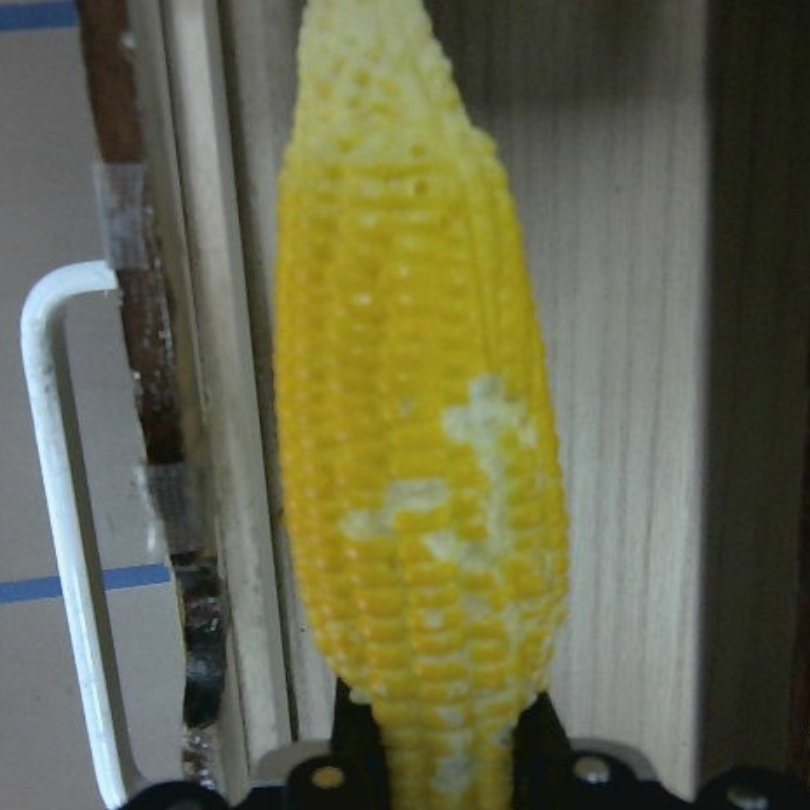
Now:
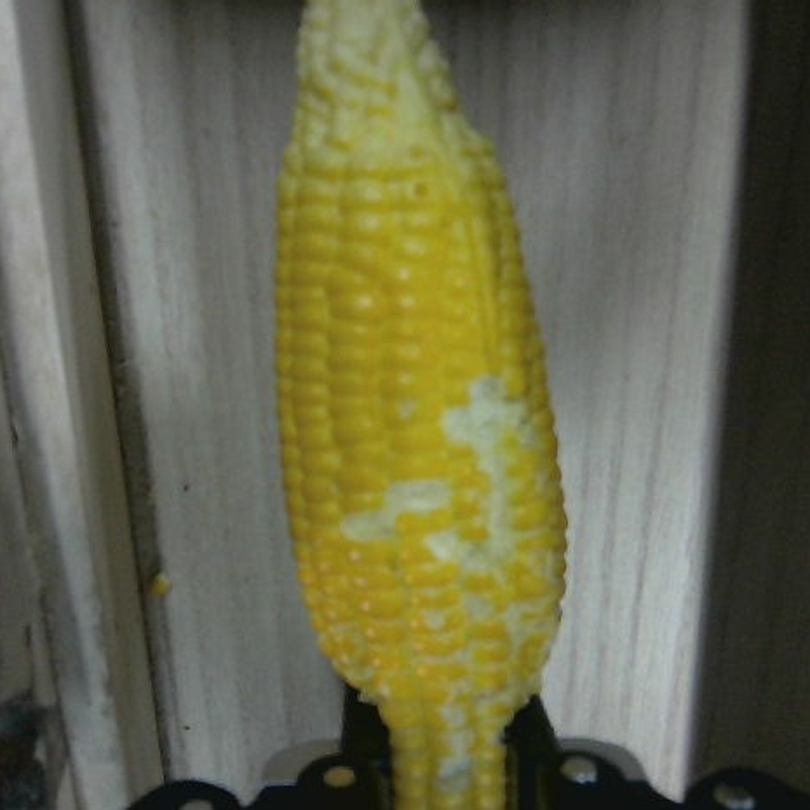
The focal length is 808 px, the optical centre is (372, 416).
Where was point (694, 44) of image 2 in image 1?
[668, 120]
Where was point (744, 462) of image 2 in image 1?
[729, 431]
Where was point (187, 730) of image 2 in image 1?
[304, 631]
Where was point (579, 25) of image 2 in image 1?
[581, 111]
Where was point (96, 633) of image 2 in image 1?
[252, 533]
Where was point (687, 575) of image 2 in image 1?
[687, 521]
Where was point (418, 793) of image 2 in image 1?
moved
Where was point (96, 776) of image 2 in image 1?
[250, 635]
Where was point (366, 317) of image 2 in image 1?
moved
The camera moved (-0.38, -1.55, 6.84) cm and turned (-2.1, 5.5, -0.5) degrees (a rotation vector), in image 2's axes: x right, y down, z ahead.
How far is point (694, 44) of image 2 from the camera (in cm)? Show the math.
Same point in image 1: (668, 120)
Lens distortion: small
With the camera's turn undone = (668, 120) rotated by (2.1, -5.5, 0.5) degrees = (589, 98)
Disparity in x = 589 - 694 = -105 px
Pixels from centre = 589 - 372 = 217 px
Depth = (focal length * move right - pixels from centre * move ahead) / disparity = (808 * (-0.38) - 217 * 6.84) / (-105) = (-307.04 - 1484.28) / (-105) = -1791.32 / (-105) = 17.1 cm
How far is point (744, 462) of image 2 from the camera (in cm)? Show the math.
Same point in image 1: (729, 431)
Lens distortion: small
With the camera's turn undone = (729, 431) rotated by (2.1, -5.5, 0.5) degrees = (640, 404)
Disparity in x = 640 - 744 = -104 px
Pixels from centre = 640 - 372 = 268 px
Depth = (focal length * move right - pixels from centre * move ahead) / disparity = (808 * (-0.38) - 268 * 6.84) / (-104) = (-307.04 - 1833.12) / (-104) = -2140.16 / (-104) = 20.6 cm
